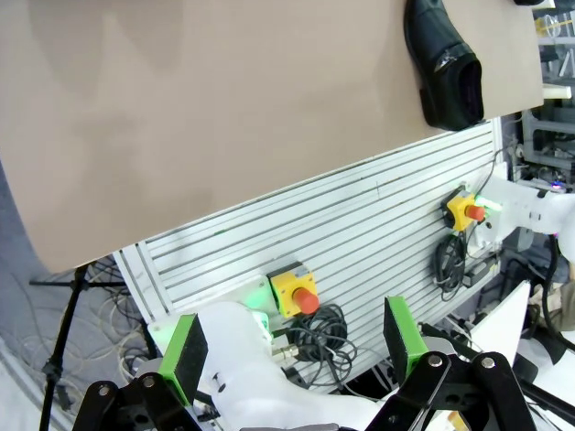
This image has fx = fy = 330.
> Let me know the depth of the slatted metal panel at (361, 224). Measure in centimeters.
approximately 69.7 centimeters
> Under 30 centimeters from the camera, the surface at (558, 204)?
nope
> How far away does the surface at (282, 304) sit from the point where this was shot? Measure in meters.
approximately 0.589 meters
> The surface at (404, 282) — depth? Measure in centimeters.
approximately 81.1 centimeters
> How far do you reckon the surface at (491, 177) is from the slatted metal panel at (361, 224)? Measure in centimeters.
approximately 47.0 centimeters
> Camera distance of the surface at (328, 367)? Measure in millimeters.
approximately 736 millimeters
